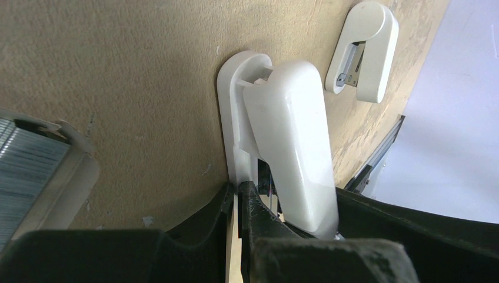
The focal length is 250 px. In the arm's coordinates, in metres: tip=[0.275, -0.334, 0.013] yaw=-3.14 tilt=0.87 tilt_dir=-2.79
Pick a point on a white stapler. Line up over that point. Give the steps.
White stapler: at (270, 96)
Where the gripper would land: (230, 180)
Error right in the picture ≈ -0.010 m, ignoring height (the point only appears right of the landing spot because of the viewpoint)
Error up in the picture ≈ 0.066 m
Picture right, in the arm's axes = (cos(yaw), sin(yaw)) = (cos(-3.14), sin(-3.14)) = (-1.000, -0.002)
Picture up, in the arm's axes = (-sin(yaw), cos(yaw)) = (0.002, -1.000)
Move = error right × picture right + error up × picture up = -0.010 × (-1.000, -0.002) + 0.066 × (0.002, -1.000) = (0.010, -0.066) m
New position = tip + move = (0.275, -0.334) + (0.010, -0.066) = (0.285, -0.400) m
Distance to move = √(0.010² + (-0.066)²) = 0.067 m
Lined up before moving (within 0.02 m)? 0.067 ≥ 0.02, so no
